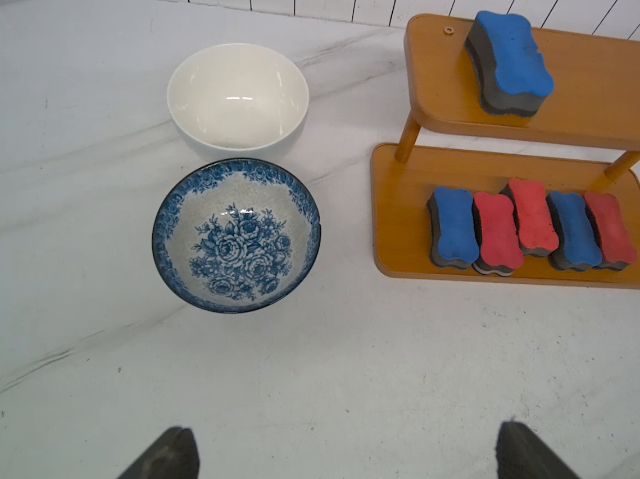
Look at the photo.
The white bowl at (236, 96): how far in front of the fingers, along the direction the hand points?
Around 32.0cm.
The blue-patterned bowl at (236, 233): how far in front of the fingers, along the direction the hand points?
Around 22.1cm.
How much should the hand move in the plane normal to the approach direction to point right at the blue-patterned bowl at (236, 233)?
Left by 8.3cm; down by 6.3cm.
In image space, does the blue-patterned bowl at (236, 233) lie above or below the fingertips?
Above.
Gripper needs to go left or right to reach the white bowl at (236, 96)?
Left.
